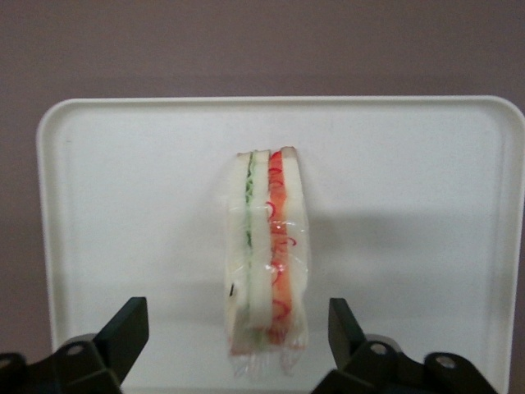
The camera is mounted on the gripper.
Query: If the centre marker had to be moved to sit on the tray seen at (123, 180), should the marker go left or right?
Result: left
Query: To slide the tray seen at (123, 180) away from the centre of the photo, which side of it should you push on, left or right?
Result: right
